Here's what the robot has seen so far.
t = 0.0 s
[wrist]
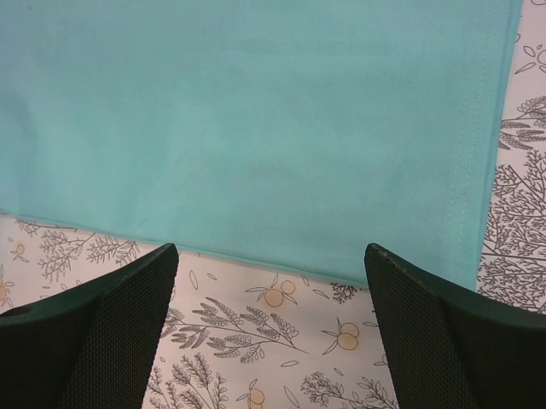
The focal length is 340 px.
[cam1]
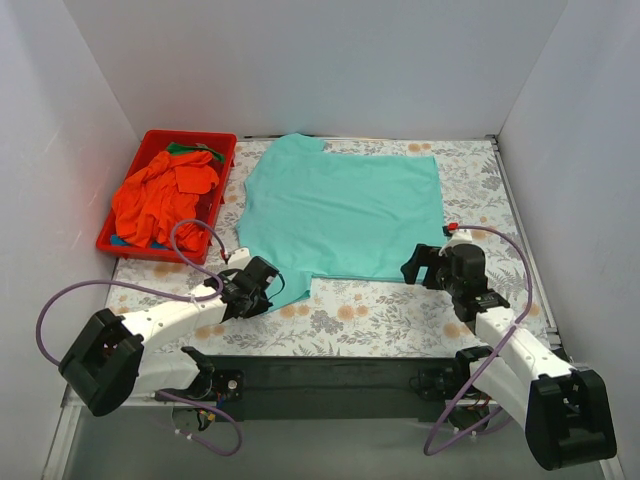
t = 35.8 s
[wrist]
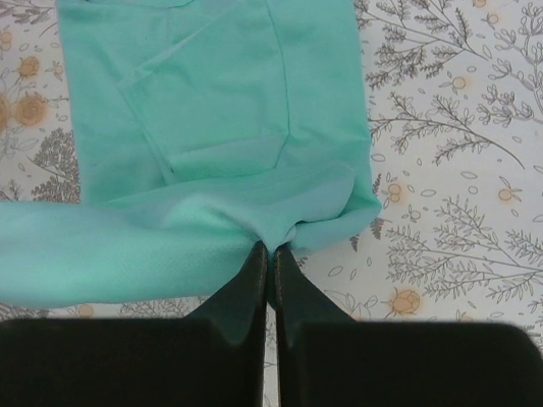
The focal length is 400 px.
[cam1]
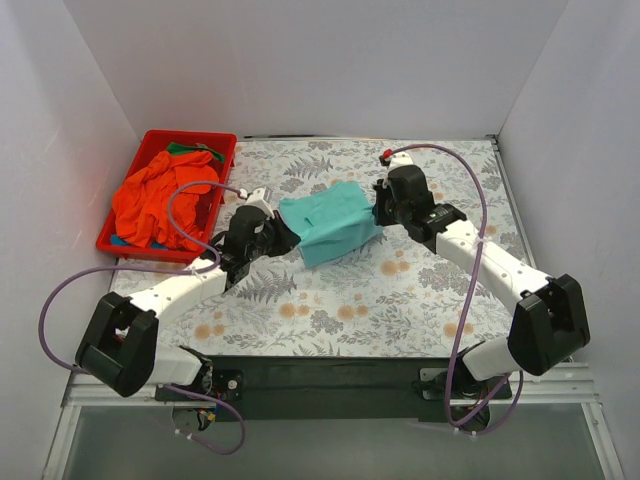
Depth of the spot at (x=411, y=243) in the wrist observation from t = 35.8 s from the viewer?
around 29.5cm
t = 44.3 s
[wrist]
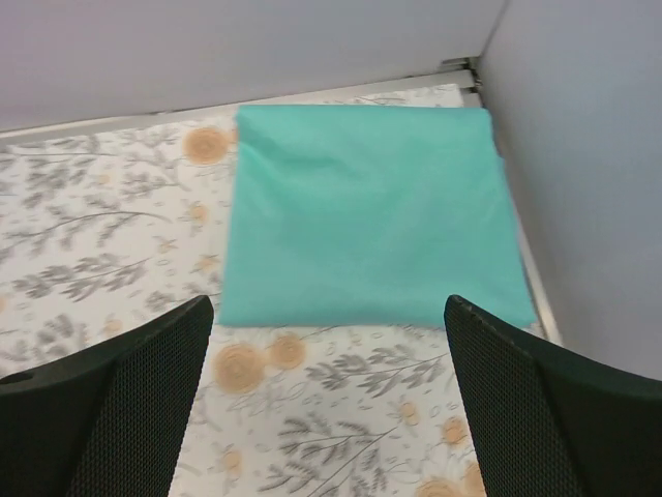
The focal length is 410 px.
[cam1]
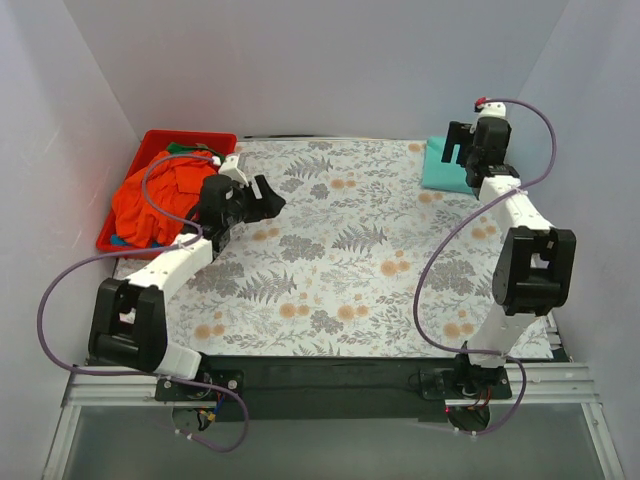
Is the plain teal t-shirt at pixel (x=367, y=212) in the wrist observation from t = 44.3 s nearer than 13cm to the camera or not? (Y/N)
N
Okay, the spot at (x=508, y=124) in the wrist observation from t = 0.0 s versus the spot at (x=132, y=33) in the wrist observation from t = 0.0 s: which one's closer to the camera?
the spot at (x=508, y=124) in the wrist observation from t = 0.0 s
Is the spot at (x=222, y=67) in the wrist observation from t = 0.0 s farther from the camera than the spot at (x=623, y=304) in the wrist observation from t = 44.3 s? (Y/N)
N
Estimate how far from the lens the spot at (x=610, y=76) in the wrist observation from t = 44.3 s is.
around 26.6cm
